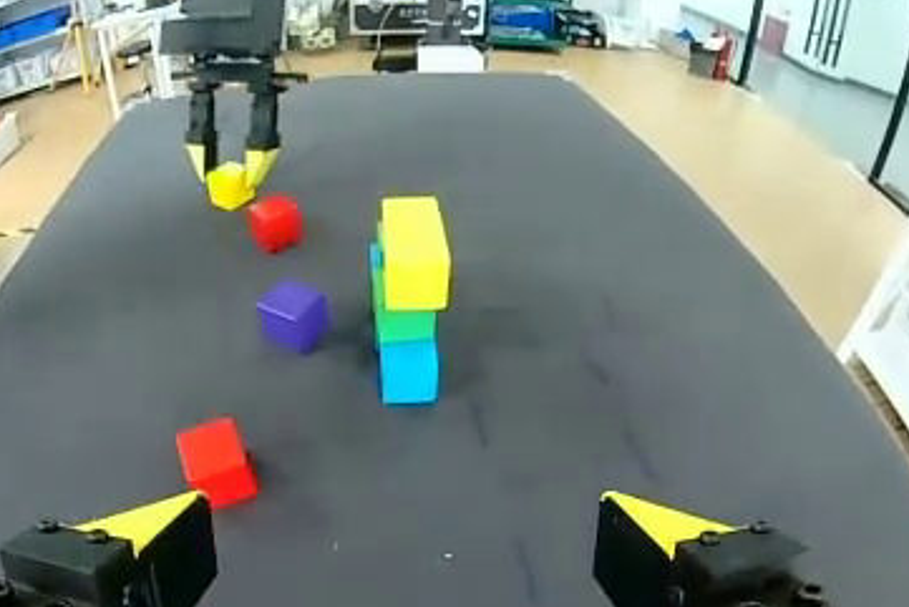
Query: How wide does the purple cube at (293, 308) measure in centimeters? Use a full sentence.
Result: To fit around the purple cube at (293, 308), the fingers should spread 4.4 cm.
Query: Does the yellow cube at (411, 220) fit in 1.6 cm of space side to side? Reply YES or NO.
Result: NO
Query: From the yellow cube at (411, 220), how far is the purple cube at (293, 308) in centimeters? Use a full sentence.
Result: The distance separating the yellow cube at (411, 220) and the purple cube at (293, 308) is roughly 9.2 cm.
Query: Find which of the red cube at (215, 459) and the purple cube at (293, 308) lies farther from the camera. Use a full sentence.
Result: Between the red cube at (215, 459) and the purple cube at (293, 308), the greater distance from the camera belongs to the purple cube.
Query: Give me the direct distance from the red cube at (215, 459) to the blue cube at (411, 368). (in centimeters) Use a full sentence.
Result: The distance separating the red cube at (215, 459) and the blue cube at (411, 368) is roughly 11.4 cm.
